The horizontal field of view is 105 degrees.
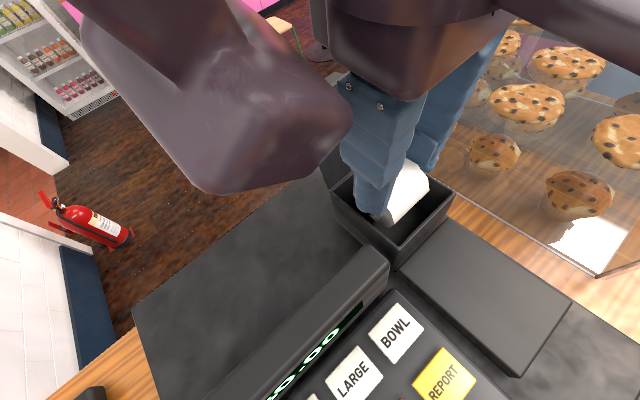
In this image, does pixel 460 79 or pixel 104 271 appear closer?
pixel 460 79

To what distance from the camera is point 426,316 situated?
25.7 centimetres

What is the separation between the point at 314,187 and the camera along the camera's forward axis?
0.371 meters

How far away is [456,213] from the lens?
42.1 cm

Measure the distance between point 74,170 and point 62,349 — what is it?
186.2 cm

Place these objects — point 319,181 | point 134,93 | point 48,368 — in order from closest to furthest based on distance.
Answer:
1. point 134,93
2. point 319,181
3. point 48,368

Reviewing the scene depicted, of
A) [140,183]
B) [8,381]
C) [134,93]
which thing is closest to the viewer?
[134,93]

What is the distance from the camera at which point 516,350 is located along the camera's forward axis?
0.698 ft

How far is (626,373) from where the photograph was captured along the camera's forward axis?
209mm

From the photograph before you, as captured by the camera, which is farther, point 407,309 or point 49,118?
point 49,118

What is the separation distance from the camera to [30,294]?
1153 millimetres

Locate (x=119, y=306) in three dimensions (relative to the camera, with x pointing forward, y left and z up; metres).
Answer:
(1.465, 1.193, -0.634)

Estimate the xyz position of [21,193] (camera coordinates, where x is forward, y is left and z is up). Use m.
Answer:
(2.221, 2.695, 0.059)

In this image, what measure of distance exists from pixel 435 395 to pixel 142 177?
244.7 cm

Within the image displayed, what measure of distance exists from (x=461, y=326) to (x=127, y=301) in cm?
185.3

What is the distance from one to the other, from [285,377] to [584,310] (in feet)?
0.940

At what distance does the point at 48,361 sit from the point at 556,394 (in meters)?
1.635

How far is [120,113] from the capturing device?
2667mm

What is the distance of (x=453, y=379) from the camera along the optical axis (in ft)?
0.667

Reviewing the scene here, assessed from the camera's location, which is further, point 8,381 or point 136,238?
point 136,238

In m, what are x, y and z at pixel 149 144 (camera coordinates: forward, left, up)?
(2.273, 1.575, 0.513)

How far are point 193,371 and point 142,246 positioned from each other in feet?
5.791

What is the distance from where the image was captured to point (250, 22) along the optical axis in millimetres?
72
